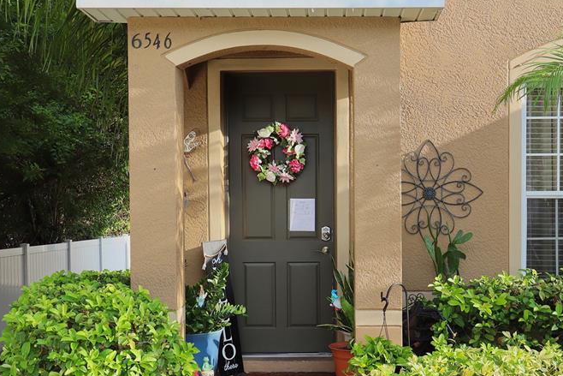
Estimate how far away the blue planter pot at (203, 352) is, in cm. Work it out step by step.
Endpoints: (213, 331), (213, 369)
True span ≈ 31.5 cm
Span in pixels = 369 − 331 = 38 px
Focal length ≈ 710 px
Depth = focal length × true span ÷ span in pixels = 710 × 31.5 ÷ 38 = 588.6 cm
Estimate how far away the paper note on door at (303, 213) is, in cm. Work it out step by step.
Endpoints: (301, 198), (301, 232)
True span ≈ 31.5 cm
Span in pixels = 232 − 198 = 34 px
Depth = focal length × true span ÷ span in pixels = 710 × 31.5 ÷ 34 = 657.8 cm
